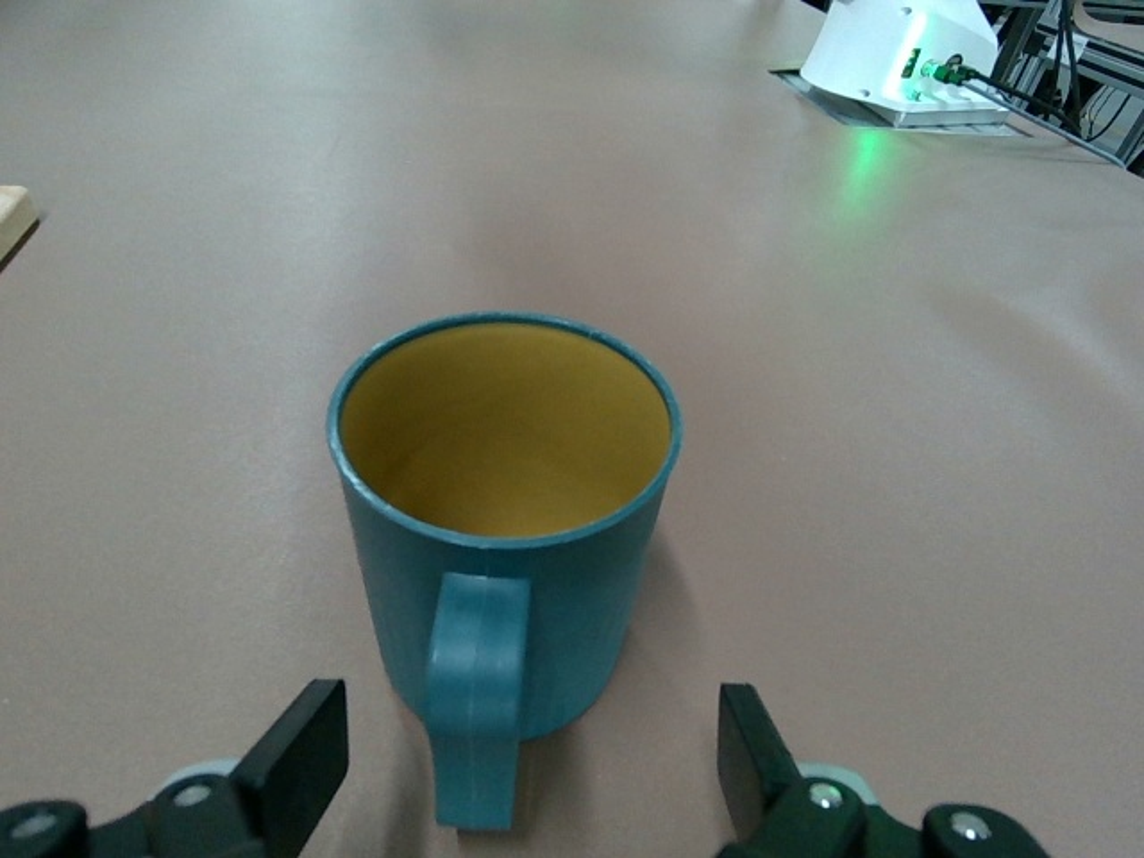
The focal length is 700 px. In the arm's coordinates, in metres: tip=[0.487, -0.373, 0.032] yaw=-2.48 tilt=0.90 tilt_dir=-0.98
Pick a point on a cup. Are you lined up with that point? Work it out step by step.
Cup: at (499, 519)
Going straight down, the gripper lands at: (534, 698)
Offset right in the image ≈ -0.014 m
Offset up in the image ≈ 0.074 m
Image right, in the arm's axes = (cos(yaw), sin(yaw)) = (cos(-2.48), sin(-2.48)) = (-0.789, -0.614)
Image up, in the arm's axes = (-sin(yaw), cos(yaw)) = (0.614, -0.789)
Move = offset right × image right + offset up × image up = -0.014 × (-0.789, -0.614) + 0.074 × (0.614, -0.789) = (0.056, -0.050) m
New position = tip + move = (0.487, -0.373) + (0.056, -0.050) = (0.543, -0.423) m
Distance to move = √(0.056² + (-0.050)²) = 0.075 m
Lined up (within 0.02 m)? 0.075 ≥ 0.02, so no
